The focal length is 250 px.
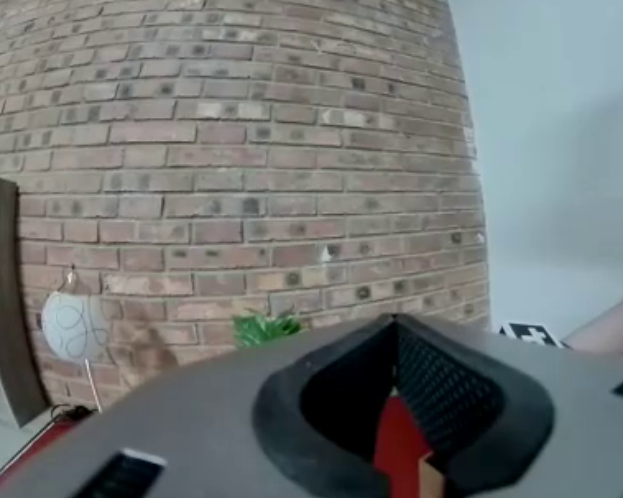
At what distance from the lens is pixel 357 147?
61.7 centimetres

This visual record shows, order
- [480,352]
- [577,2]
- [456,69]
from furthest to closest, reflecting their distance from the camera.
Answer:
[456,69]
[577,2]
[480,352]

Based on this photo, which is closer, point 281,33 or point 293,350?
point 293,350

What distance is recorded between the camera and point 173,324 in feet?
1.968

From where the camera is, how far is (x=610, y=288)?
30.7 centimetres

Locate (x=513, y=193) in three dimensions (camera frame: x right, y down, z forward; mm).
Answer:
(583, -142, 551)

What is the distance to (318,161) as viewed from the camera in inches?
23.99

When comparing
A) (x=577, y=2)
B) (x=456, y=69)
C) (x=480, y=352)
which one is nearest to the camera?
(x=480, y=352)

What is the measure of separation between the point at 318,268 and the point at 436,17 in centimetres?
103.0

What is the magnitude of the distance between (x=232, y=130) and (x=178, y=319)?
1.525 feet

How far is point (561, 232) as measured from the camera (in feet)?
1.381

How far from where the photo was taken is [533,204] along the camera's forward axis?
49.2cm

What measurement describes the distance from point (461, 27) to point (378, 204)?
81.6 cm

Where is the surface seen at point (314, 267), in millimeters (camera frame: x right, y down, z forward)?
(7, 45, 628)

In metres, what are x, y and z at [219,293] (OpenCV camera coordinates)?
(-0.215, 0.106, 0.607)

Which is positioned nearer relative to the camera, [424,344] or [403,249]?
[424,344]

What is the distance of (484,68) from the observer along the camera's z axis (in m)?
0.542

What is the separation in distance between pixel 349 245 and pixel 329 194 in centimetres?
13.9

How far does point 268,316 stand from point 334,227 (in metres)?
0.268

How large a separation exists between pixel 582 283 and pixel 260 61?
1026 millimetres

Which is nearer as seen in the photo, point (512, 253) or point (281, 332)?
point (281, 332)

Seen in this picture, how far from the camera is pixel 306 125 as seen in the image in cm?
59.8

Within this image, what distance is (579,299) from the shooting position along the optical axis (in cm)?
39.1
